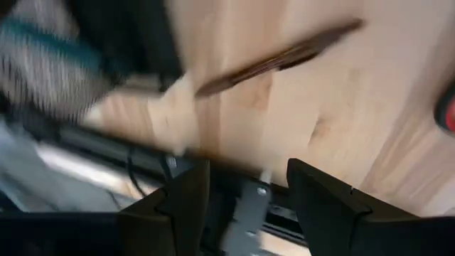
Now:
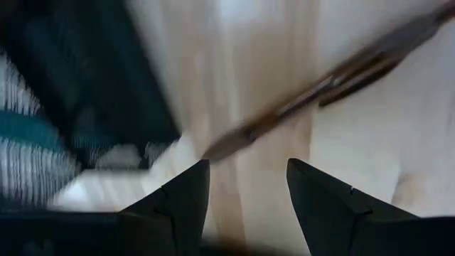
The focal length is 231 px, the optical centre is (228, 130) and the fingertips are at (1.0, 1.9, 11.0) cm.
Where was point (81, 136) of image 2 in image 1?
[117, 63]
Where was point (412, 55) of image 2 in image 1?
[327, 49]
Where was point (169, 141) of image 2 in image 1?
[176, 77]
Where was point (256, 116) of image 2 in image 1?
[238, 68]
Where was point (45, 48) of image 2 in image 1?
out of view
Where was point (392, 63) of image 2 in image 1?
[316, 52]
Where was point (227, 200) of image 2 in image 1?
[211, 122]
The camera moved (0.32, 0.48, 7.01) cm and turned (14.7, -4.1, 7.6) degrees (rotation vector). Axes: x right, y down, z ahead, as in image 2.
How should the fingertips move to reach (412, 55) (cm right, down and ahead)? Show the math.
In image 1: (327, 49)
Lens distortion: small
Corrected for the turn = (327, 49) rotated by (-14.7, 4.1, -7.6) degrees = (333, 97)
Disparity in x = 333 - 412 = -79 px
Pixels from centre = 333 - 228 = 105 px
Depth = (focal length · move right - pixels from centre · move ahead) / disparity = (231 · 0.32 - 105 · 7.01) / (-79) = (73.92 - 736.05) / (-79) = -662.13 / (-79) = 8.4 cm
Right of the camera = (x - centre x) · depth / focal length = (412 - 228) · 8.4 / 231 = 6.7 cm
Down from the camera = (y - centre y) · depth / focal length = (55 - 130) · 8.4 / 231 = -2.7 cm
Offset = (right, down, depth) - fingertips = (6.7, -2.7, 8.4) - (1.0, 1.9, 11.0) = (5.7, -4.6, -2.6) cm
Would closing now pinch that exact spot? no
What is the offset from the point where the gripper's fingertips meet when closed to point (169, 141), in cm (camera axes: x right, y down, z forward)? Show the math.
In image 1: (176, 77)
Lens distortion: small
Corrected for the turn = (176, 77) rotated by (-14.7, 4.1, -7.6) degrees = (192, 143)
Disparity in x = 192 - 169 = 23 px
Pixels from centre = 192 - 228 = -36 px
Depth = (focal length · move right - pixels from centre · move ahead) / disparity = (231 · 0.32 - (-36) · 7.01) / 23 = (73.92 - (-252.36)) / 23 = 326.28 / 23 = 14.2 cm
Right of the camera = (x - centre x) · depth / focal length = (169 - 228) · 14.2 / 231 = -3.6 cm
Down from the camera = (y - centre y) · depth / focal length = (141 - 130) · 14.2 / 231 = 0.7 cm
Offset = (right, down, depth) - fingertips = (-3.6, 0.7, 14.2) - (1.0, 1.9, 11.0) = (-4.6, -1.2, 3.2) cm
Would closing now pinch that exact spot? no
